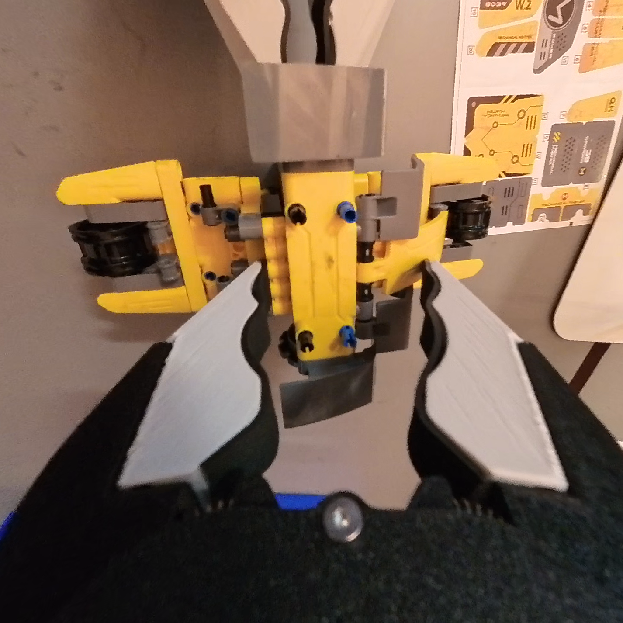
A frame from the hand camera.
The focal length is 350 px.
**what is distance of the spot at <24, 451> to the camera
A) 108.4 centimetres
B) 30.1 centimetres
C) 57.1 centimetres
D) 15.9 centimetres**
B

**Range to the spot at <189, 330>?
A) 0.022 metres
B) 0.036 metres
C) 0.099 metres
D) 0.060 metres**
C

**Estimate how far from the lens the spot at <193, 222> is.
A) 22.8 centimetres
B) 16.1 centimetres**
B

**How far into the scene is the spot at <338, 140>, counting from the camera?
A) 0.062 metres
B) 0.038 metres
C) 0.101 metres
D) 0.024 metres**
C

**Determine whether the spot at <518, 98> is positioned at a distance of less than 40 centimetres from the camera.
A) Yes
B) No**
A

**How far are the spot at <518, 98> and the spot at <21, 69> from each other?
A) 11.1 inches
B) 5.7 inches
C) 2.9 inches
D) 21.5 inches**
A

